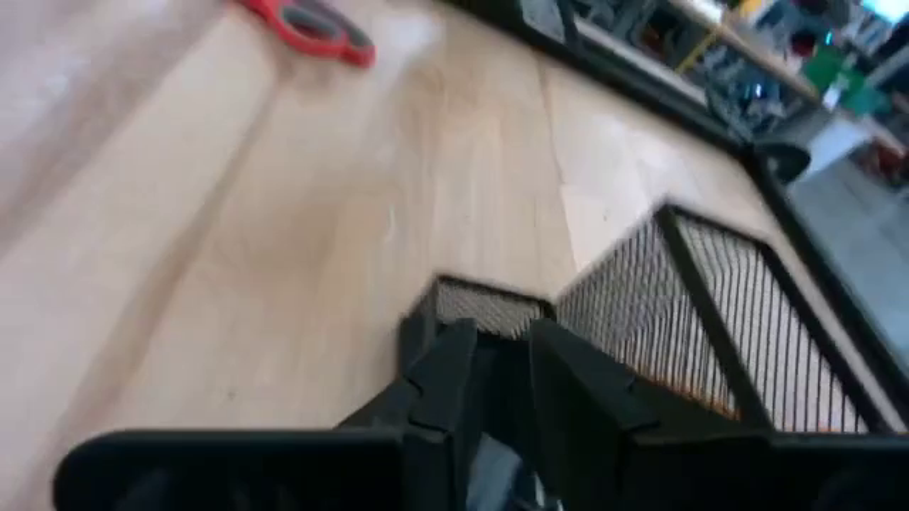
Relative to where the hand is now, is the red-handled scissors seen at x=310, y=26 left or right?
Looks like left.
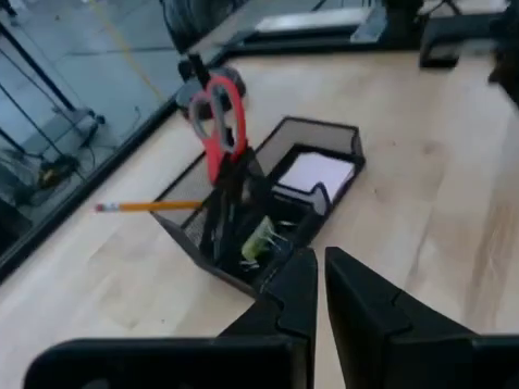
Relative to where the hand is now, is the red-handled scissors seen at x=235, y=148 left or right?
Looks like left.
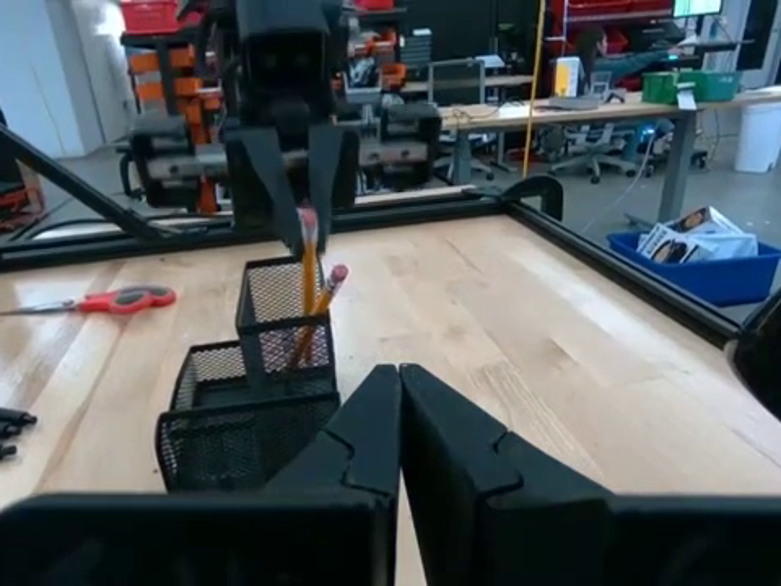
Relative to where the hand is now, is the orange pencil seen at x=306, y=339 left or right?
Looks like left.
